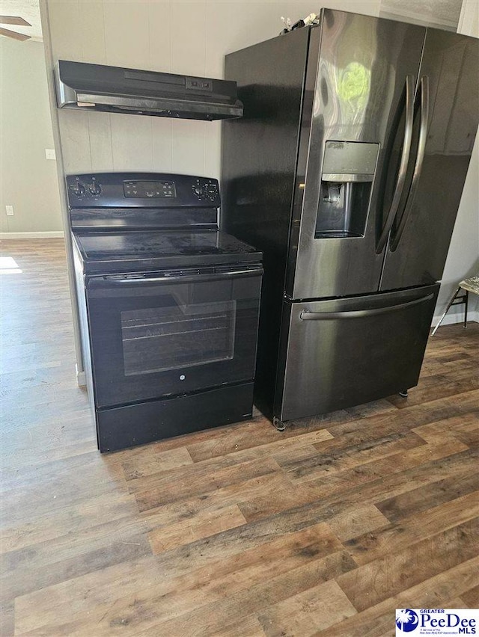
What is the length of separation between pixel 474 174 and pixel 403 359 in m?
1.73

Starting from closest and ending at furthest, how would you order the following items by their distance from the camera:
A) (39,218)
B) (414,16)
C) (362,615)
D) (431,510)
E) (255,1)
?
(362,615) < (431,510) < (255,1) < (414,16) < (39,218)

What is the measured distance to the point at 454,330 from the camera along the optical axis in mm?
3508

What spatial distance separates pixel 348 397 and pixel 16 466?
1.55m

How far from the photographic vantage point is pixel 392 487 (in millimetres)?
1828

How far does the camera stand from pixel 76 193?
196 centimetres

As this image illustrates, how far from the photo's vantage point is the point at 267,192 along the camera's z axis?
6.44 feet

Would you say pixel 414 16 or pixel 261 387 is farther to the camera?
pixel 414 16

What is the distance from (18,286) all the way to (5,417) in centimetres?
223

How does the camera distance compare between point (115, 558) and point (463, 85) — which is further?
point (463, 85)

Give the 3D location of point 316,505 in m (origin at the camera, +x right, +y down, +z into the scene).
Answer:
(0.30, 0.73, 1.71)

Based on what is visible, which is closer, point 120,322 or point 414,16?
point 120,322

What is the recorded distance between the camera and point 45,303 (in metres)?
3.63

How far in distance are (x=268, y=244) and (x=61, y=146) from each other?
3.40 ft

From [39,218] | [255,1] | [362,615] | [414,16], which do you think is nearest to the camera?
[362,615]

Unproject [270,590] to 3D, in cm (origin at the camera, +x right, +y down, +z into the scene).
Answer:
(10, 85, 137)

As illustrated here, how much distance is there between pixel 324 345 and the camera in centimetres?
202

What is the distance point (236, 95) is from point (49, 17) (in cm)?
82

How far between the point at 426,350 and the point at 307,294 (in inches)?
65.2

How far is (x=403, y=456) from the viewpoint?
2021mm

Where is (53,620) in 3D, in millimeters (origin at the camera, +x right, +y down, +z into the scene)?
(-531, 864, 1246)

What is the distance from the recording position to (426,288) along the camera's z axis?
7.27ft

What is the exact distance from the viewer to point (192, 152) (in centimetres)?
225
